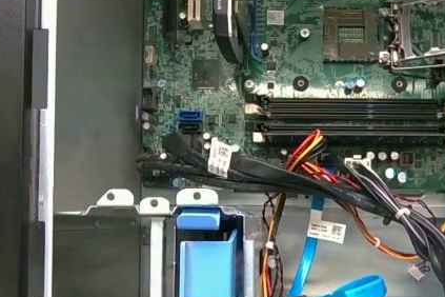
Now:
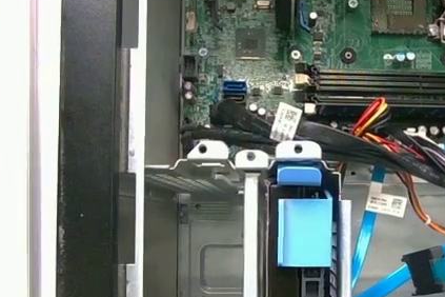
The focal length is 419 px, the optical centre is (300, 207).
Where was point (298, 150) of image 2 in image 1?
[197, 196]
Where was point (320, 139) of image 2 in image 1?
[251, 173]
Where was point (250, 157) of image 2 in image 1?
[153, 204]
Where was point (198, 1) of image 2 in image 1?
[157, 35]
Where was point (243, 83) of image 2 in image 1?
[198, 113]
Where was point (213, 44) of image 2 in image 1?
[171, 76]
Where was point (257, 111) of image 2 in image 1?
[212, 138]
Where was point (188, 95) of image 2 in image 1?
[146, 125]
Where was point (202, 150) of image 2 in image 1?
[110, 197]
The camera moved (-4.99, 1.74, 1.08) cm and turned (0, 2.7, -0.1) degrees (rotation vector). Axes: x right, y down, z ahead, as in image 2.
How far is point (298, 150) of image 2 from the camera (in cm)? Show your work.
In image 1: (197, 196)
Lens distortion: small
Corrected for the turn = (197, 196) rotated by (0, -2.7, 0.1) degrees = (176, 196)
Parallax in x = 176 - 298 = -122 px
Pixels from centre = 176 - 300 = -124 px
Depth = (focal length · move right - pixels from centre · move ahead) / parallax = (419 · (-4.99) - (-124) · 1.08) / (-122) = (-2090.81 - (-133.92)) / (-122) = -1956.89 / (-122) = 16.0 cm
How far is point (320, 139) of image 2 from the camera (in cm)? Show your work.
In image 1: (251, 173)
Lens distortion: small
Corrected for the turn = (251, 173) rotated by (0, -2.7, 0.1) degrees = (231, 173)
Parallax in x = 231 - 320 = -89 px
Pixels from centre = 231 - 300 = -69 px
Depth = (focal length · move right - pixels from centre · move ahead) / parallax = (419 · (-4.99) - (-69) · 1.08) / (-89) = (-2090.81 - (-74.52)) / (-89) = -2016.29 / (-89) = 22.7 cm
